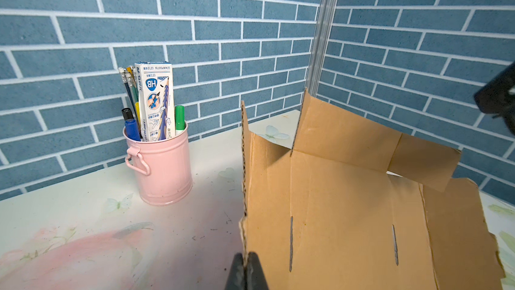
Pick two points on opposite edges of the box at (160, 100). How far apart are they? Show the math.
Real span: about 5.1 cm
Endpoints: (138, 102), (173, 99)
Span in pixels = sqrt((173 - 138)^2 + (102 - 99)^2) = 35 px
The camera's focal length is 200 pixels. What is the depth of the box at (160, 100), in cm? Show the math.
Depth = focal length * real span / span in pixels = 200 * 5.1 / 35 = 29.1 cm
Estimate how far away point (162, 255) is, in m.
0.280
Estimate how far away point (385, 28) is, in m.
0.537
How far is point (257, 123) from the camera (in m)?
0.625
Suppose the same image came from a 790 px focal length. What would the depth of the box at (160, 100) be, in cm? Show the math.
Depth = focal length * real span / span in pixels = 790 * 5.1 / 35 = 115.1 cm
